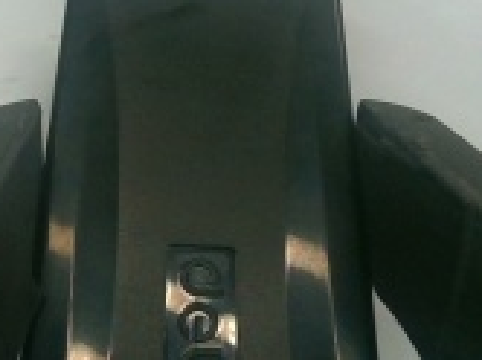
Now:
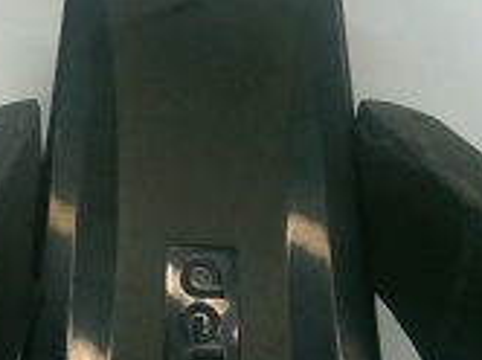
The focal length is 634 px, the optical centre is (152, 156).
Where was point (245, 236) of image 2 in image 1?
moved
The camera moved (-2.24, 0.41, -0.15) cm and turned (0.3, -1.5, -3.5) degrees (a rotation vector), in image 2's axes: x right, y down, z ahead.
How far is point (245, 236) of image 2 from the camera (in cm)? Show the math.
Same point in image 1: it moved, so can't triangulate
Depth by eye ≈ 8.5 cm
